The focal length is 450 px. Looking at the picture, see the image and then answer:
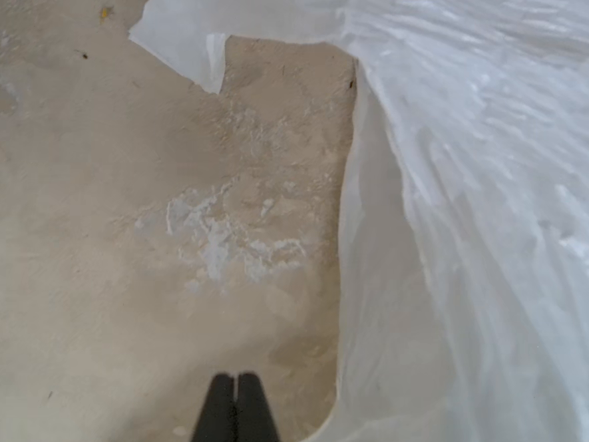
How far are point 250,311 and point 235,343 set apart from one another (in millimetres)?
14

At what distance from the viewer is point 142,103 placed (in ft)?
0.61

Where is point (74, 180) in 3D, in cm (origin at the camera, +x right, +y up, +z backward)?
(-9.2, 1.6, -17.7)

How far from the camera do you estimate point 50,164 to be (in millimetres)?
173

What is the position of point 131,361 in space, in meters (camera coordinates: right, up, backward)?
(-0.067, -0.052, -0.185)

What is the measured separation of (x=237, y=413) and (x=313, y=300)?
5.07 inches

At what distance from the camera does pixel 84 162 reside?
0.584 feet

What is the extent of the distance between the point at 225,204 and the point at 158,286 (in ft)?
0.14

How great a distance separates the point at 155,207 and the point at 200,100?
1.97 inches

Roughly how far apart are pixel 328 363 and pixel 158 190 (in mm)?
106

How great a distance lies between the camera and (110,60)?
182 millimetres

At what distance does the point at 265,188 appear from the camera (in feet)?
0.68

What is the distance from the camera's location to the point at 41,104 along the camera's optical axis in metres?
0.17

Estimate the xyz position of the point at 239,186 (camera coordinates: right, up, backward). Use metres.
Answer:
(-0.026, 0.016, -0.203)

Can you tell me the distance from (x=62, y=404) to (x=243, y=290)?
0.267 feet

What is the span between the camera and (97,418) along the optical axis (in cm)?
18.0

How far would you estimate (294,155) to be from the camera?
0.700ft

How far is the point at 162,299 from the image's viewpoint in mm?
190
